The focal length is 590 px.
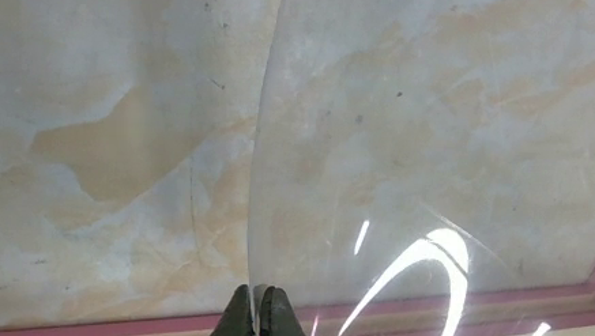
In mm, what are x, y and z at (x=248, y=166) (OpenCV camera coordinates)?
(-14, 0, 168)

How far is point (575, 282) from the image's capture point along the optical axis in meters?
0.265

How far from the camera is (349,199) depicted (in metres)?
0.188

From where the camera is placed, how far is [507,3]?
0.176m

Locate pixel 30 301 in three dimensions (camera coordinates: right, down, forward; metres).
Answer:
(-0.076, 0.038, 0.160)

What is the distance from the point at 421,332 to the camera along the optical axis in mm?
230

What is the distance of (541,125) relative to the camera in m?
0.206

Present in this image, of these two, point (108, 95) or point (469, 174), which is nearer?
point (108, 95)

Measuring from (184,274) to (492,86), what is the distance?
11.1 cm

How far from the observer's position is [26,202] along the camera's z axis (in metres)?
0.146

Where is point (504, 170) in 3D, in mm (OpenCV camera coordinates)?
(72, 1, 211)

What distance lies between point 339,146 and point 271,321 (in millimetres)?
74

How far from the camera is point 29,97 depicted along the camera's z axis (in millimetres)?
135

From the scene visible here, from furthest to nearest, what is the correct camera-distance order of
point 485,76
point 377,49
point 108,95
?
1. point 485,76
2. point 377,49
3. point 108,95

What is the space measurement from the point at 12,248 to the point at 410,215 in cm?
12.5

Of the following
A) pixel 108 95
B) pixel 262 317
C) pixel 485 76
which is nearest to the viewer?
pixel 262 317

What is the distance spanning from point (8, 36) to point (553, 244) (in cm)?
21.3

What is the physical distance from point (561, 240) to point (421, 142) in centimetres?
9.7

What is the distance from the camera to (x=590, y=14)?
0.191m

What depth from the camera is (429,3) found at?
16.6cm

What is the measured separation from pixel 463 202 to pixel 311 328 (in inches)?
2.76

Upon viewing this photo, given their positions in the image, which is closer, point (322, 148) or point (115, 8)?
point (115, 8)

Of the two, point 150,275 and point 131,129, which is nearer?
point 131,129
